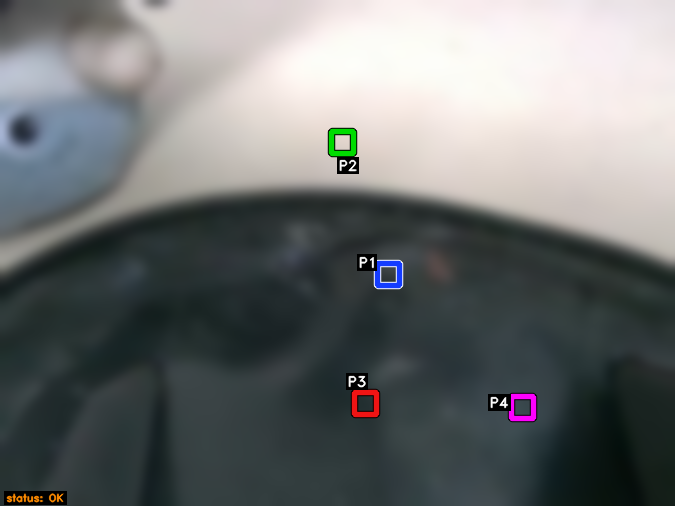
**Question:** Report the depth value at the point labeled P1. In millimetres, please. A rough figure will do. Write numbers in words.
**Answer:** one hundred twenty millimetres

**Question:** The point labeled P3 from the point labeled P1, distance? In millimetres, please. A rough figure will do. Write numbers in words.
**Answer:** twenty-six millimetres

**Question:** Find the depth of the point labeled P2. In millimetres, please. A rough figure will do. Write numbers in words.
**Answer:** one hundred sixty-four millimetres

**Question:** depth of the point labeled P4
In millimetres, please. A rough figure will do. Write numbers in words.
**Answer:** one hundred three millimetres

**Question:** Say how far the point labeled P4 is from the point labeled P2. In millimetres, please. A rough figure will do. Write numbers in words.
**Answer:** eighty-three millimetres

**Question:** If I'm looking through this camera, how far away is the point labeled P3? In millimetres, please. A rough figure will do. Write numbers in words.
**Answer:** one hundred four millimetres

